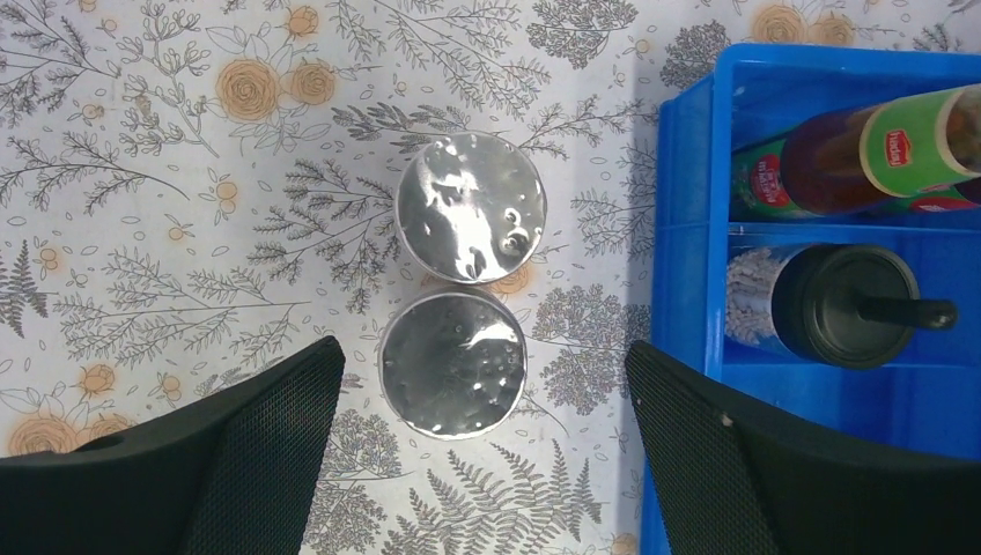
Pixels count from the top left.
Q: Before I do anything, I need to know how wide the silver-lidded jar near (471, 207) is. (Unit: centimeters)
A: 5.5 centimeters
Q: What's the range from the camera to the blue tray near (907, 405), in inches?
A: 13.6 inches
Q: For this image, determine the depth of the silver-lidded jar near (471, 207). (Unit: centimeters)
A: 18.2 centimeters
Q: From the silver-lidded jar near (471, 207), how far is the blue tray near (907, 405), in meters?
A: 0.359 meters
